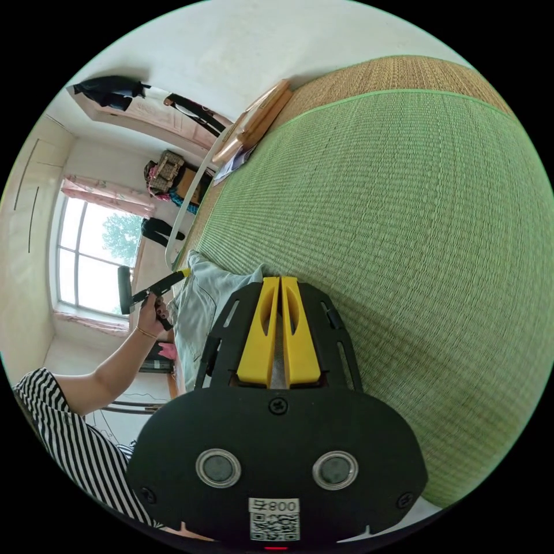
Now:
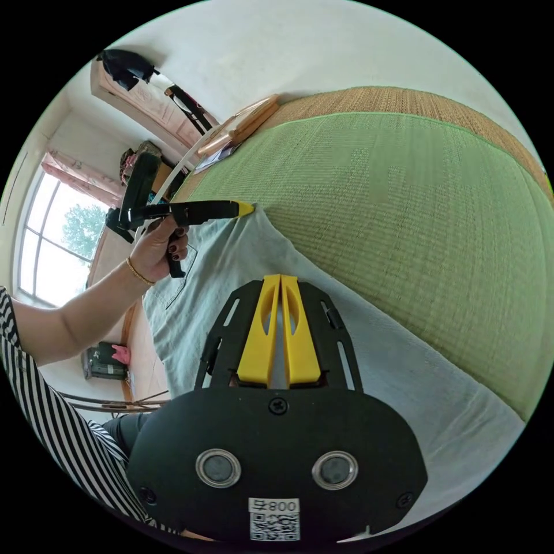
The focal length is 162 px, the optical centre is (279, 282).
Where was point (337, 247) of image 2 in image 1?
[388, 384]
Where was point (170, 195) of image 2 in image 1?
[201, 199]
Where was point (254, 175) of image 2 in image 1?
[273, 198]
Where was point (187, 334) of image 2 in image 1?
hidden
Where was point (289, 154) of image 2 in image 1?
[317, 165]
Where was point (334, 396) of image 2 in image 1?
on the gripper
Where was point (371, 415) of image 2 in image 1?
on the gripper
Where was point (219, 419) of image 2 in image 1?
on the gripper
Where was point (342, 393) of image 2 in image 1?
on the gripper
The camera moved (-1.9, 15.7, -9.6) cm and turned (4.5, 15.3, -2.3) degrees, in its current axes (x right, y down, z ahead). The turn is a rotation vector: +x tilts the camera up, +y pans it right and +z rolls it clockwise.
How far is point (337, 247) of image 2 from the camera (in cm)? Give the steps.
In image 1: (388, 384)
Lens distortion: too large to triangulate
Estimated depth ≈ 22.3 cm
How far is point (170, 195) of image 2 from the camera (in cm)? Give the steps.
In image 1: (201, 199)
Lens distortion: too large to triangulate
Estimated depth ≈ 210.4 cm
